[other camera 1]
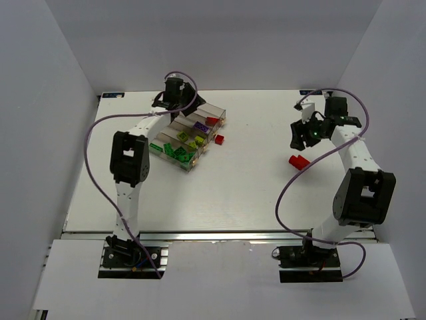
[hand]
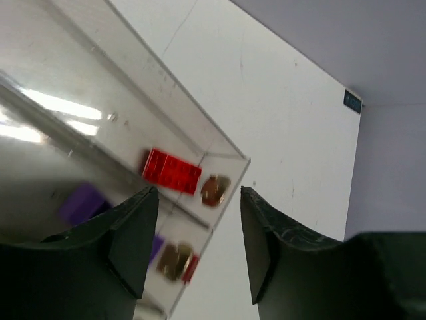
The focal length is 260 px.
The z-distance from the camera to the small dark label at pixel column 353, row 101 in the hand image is 59.3 cm.
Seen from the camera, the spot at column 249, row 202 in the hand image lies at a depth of 11.6 cm.
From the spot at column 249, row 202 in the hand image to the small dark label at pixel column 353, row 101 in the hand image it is 59.3 cm.
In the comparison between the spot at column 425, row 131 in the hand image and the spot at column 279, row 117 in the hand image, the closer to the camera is the spot at column 279, row 117 in the hand image.
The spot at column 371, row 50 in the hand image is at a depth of 39.1 cm.
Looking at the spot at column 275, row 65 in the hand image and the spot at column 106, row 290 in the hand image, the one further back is the spot at column 275, row 65 in the hand image.
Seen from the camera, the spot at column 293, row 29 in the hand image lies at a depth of 36.2 cm.
